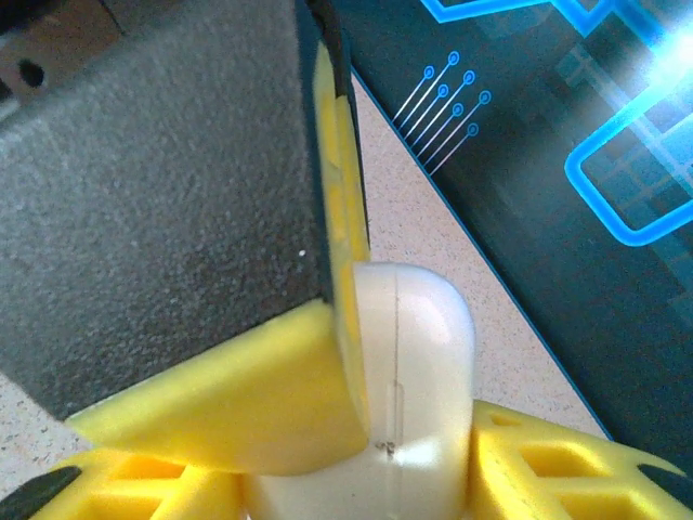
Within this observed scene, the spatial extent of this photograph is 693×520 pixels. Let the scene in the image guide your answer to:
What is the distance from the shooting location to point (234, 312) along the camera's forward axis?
4.5 cm

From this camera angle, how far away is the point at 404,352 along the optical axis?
0.219 feet

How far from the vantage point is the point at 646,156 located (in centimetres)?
44.0

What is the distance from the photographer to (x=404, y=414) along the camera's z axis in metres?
0.067

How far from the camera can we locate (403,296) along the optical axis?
6.9cm

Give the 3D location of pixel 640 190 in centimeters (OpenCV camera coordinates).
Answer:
(31.5, -8.0, 45.2)

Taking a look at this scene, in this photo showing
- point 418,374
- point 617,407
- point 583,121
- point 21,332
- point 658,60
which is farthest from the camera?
point 617,407

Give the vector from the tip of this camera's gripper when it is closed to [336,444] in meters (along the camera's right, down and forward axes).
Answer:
(-0.003, -0.008, -0.030)

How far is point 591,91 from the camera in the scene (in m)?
0.462

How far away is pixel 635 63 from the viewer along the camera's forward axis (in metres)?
0.428

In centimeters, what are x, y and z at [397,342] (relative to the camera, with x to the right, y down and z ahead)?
(0.8, 1.2, 6.7)

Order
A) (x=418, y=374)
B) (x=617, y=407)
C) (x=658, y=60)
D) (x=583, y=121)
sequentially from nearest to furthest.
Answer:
(x=418, y=374) → (x=658, y=60) → (x=583, y=121) → (x=617, y=407)

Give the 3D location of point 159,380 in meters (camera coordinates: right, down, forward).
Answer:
(-0.021, 0.013, 0.047)

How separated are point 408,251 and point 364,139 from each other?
7.32 inches

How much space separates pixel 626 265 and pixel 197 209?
55.0 cm

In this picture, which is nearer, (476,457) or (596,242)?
(476,457)

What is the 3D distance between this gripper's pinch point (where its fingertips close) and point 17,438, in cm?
28.3

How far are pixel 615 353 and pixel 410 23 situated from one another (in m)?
0.525

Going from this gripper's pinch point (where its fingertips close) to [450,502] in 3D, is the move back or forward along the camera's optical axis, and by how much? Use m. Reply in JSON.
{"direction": "back", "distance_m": 0.020}

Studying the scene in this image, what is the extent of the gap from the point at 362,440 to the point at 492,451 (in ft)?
0.073

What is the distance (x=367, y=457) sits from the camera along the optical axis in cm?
6.8

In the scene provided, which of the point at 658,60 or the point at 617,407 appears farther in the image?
the point at 617,407

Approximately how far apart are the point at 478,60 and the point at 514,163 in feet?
0.470

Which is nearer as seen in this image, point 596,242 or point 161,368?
point 161,368

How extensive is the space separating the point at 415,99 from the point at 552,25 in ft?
0.687

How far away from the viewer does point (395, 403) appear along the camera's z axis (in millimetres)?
67

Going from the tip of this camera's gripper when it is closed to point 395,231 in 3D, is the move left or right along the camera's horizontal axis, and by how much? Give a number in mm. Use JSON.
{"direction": "right", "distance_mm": 58}
